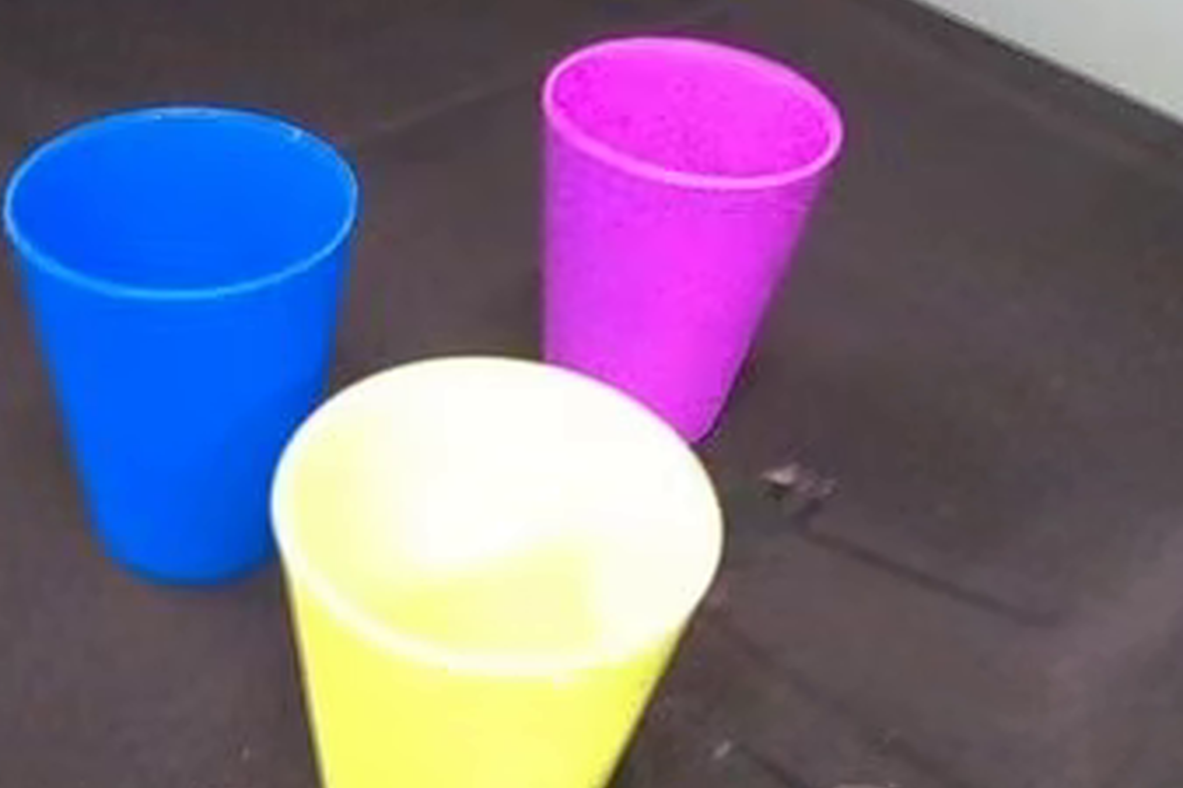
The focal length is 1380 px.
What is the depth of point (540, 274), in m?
0.39
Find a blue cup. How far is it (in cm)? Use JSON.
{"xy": [187, 330], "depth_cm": 23.3}
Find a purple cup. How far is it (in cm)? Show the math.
Pixel: (684, 225)
Opposite edges: (544, 168), (784, 274)
Span in pixels = sqrt((784 - 544)**2 + (274 - 168)**2) = 262 px
Actual span ~ 5.7 cm
Distance = focal length * actual span / span in pixels = 1380 * 5.7 / 262 = 30.0 cm
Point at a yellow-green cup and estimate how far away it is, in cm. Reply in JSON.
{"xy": [484, 625], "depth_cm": 23.9}
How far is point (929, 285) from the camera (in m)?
0.40
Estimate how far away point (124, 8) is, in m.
0.49
